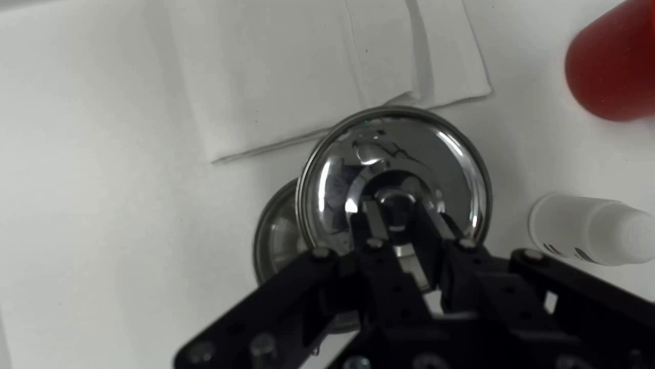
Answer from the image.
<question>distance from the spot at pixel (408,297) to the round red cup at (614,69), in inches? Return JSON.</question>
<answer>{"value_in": 9.2}</answer>
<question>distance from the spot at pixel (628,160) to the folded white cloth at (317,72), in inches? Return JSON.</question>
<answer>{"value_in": 9.4}</answer>
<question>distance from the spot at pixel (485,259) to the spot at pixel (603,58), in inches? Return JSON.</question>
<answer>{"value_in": 8.0}</answer>
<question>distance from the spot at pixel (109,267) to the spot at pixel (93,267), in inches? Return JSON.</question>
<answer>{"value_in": 0.4}</answer>
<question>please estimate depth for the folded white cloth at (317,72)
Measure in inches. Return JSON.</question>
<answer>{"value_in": 10.4}</answer>
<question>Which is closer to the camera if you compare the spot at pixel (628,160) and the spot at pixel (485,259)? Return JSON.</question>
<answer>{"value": "spot at pixel (485,259)"}</answer>
